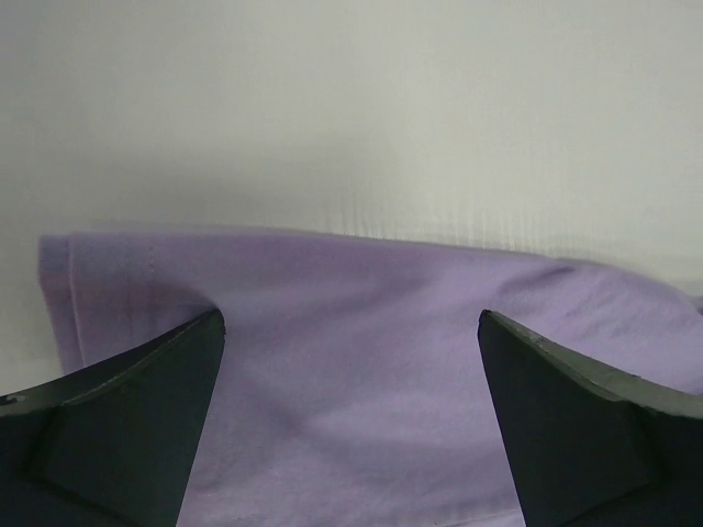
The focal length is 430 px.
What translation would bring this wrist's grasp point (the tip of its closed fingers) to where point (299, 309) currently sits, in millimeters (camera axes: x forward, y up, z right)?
(11, 3, -18)

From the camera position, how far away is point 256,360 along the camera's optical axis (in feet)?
0.532

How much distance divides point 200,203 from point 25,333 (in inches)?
2.64

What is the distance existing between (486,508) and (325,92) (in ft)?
0.703

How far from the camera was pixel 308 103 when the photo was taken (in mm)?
152

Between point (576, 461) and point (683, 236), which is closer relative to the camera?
point (576, 461)

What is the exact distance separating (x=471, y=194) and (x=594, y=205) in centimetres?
7.4

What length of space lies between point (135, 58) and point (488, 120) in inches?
5.24

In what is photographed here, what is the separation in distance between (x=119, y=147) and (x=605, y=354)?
0.798 ft

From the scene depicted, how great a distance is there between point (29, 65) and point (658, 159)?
0.271 m

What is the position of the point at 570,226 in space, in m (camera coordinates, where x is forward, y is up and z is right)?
(0.206, 0.022, 0.106)

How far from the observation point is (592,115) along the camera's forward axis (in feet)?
0.655

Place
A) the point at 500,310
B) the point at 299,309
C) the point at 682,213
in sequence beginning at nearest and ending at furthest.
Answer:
the point at 299,309 < the point at 500,310 < the point at 682,213

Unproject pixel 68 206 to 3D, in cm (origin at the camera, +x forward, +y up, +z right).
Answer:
(13.2, 2.0, -8.7)

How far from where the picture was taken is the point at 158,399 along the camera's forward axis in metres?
0.100

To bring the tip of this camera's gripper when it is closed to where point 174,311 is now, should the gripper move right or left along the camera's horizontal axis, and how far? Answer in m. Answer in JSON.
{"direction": "left", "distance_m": 0.059}

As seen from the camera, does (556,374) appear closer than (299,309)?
Yes

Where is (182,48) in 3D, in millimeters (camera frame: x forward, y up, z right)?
(135, 71, -53)

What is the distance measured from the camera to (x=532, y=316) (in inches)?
7.98

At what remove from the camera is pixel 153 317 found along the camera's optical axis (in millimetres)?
146

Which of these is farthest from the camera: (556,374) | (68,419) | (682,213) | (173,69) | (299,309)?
(682,213)

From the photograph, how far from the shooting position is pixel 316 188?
6.23 inches

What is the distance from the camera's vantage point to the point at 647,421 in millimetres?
63

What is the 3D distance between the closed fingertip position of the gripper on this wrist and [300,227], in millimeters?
38

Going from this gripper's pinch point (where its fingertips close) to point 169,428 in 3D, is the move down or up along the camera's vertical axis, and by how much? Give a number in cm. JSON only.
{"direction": "down", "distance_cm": 2.2}

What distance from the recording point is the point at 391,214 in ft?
0.561

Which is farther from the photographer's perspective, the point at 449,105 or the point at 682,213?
the point at 682,213
